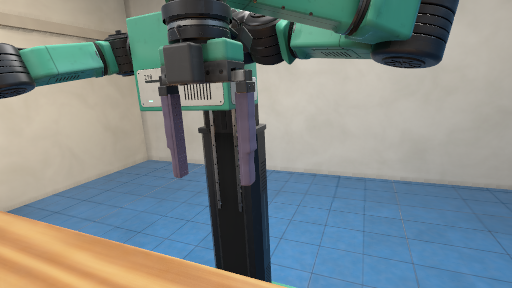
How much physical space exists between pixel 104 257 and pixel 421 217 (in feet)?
6.894

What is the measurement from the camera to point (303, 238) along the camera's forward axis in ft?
5.510

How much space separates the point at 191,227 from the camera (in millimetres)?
1888

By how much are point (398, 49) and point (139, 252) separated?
43.3 cm

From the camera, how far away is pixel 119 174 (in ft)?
10.552

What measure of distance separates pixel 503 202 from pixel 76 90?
4.178m

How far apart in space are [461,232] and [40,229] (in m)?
2.133

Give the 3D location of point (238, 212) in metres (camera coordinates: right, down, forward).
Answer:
(-0.055, 0.214, 0.796)

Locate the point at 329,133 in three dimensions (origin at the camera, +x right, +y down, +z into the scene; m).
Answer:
(0.783, -0.112, 2.716)

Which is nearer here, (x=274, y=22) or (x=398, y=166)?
(x=274, y=22)

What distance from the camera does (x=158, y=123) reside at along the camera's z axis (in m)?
3.614

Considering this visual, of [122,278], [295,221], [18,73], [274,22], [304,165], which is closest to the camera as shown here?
[122,278]

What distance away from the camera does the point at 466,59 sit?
2.139 meters

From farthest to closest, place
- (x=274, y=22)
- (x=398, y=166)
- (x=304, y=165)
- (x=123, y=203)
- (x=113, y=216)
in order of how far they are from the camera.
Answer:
(x=304, y=165) → (x=398, y=166) → (x=123, y=203) → (x=113, y=216) → (x=274, y=22)

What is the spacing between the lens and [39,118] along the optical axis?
2536mm

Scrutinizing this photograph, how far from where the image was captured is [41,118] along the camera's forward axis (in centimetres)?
255.2

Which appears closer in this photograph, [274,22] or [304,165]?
[274,22]

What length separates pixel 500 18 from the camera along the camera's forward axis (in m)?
2.002

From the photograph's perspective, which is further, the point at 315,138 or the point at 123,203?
the point at 315,138

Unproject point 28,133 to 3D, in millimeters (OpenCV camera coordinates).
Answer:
(-2193, -101, 2458)

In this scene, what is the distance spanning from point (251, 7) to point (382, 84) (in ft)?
8.060

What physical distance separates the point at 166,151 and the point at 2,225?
10.954ft

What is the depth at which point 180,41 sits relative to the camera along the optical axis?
24.0 cm
